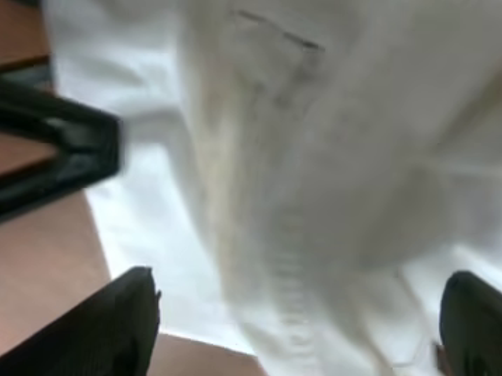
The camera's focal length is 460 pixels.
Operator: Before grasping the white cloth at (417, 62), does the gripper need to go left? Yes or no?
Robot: no
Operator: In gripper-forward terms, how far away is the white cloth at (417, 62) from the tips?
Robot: 5.3 cm
